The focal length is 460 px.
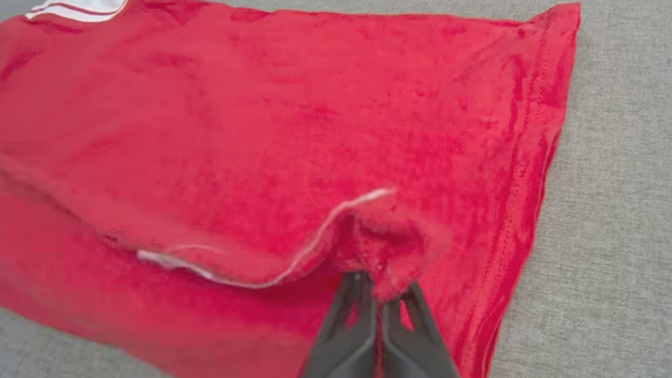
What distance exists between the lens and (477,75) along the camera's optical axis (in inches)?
9.29

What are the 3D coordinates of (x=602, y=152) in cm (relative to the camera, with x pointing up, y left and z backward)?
(1.7, -12.0, -20.1)

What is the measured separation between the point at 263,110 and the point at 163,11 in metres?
0.14

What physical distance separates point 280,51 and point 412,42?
8.1 centimetres

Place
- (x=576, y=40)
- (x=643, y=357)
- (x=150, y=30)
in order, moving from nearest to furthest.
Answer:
1. (x=643, y=357)
2. (x=576, y=40)
3. (x=150, y=30)

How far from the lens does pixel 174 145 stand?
0.847 feet

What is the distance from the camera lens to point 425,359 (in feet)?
0.24

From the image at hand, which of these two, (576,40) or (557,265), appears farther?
(576,40)

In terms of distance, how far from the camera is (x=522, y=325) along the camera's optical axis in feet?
0.55

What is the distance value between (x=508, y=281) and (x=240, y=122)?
163mm

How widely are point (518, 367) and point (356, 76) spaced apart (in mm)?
175

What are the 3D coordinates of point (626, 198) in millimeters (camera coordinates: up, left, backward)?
(-4, -123, -186)

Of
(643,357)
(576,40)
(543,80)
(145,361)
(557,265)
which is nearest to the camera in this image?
(643,357)

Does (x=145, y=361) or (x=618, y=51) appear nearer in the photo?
(x=145, y=361)

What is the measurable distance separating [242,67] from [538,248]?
200mm

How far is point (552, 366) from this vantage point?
6.14 inches

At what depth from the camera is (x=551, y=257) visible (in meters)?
0.18

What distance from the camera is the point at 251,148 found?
0.24 metres

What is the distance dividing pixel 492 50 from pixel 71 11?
32.0 centimetres

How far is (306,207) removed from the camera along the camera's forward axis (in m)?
0.21

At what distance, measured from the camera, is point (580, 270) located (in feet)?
0.57

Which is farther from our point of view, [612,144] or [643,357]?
[612,144]

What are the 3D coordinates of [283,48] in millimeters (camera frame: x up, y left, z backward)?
(85, 32, -289)
